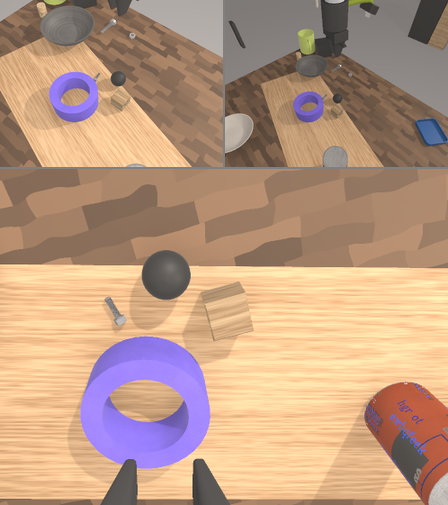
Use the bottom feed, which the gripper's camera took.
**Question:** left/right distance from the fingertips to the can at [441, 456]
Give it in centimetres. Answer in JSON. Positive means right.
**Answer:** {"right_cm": 21.0}

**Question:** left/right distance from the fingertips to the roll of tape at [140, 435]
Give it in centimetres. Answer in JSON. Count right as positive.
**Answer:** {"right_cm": -2.3}

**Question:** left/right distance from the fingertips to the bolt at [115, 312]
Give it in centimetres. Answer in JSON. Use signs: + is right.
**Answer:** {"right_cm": -4.2}

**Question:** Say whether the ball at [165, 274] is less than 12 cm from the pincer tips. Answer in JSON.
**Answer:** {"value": false}

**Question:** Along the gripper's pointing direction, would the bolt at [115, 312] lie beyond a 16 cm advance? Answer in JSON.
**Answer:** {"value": true}

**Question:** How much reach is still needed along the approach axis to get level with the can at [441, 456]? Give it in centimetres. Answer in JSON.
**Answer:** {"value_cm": 13.7}

